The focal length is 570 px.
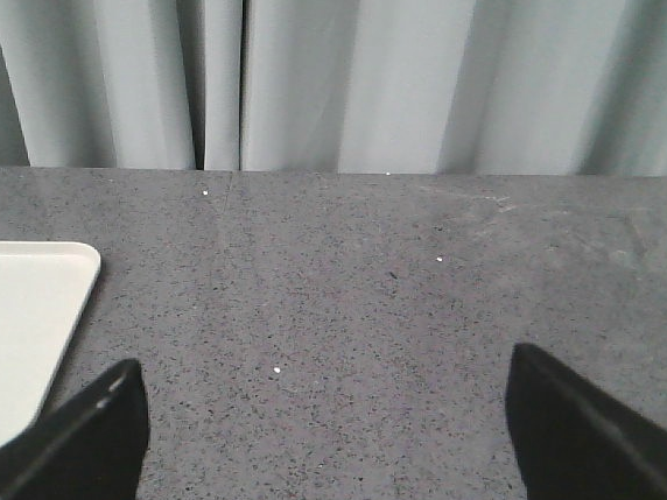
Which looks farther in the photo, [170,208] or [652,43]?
[652,43]

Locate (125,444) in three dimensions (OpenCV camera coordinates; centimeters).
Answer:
(-3.7, 3.4, 10.2)

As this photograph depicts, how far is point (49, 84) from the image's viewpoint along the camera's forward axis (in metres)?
0.62

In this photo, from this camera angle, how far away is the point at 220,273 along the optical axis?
0.53m

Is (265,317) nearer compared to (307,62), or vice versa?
(265,317)

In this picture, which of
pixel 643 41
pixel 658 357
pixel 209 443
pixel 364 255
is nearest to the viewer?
pixel 209 443

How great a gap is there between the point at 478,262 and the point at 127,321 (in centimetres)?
32.4

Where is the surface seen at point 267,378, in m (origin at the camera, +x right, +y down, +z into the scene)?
(-0.049, 0.096, 0.432)

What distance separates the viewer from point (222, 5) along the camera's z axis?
0.57 metres

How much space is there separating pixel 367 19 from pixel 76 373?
448 millimetres

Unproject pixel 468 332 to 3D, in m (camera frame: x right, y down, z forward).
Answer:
(0.112, 0.069, 0.482)

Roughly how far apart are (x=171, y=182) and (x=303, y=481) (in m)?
0.39

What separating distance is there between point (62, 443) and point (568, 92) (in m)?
0.69

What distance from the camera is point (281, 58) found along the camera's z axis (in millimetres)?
604

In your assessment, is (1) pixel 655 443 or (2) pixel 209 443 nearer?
(1) pixel 655 443

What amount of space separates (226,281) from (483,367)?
0.757ft

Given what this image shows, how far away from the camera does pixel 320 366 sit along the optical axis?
0.44 metres

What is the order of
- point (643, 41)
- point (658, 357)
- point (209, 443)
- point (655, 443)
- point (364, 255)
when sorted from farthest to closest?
point (643, 41) → point (364, 255) → point (658, 357) → point (209, 443) → point (655, 443)

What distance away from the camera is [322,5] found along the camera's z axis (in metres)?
0.59

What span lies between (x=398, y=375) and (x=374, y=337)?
42mm

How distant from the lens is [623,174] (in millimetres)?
739

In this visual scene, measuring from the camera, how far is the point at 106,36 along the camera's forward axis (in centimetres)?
59.0

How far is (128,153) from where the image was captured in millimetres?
676
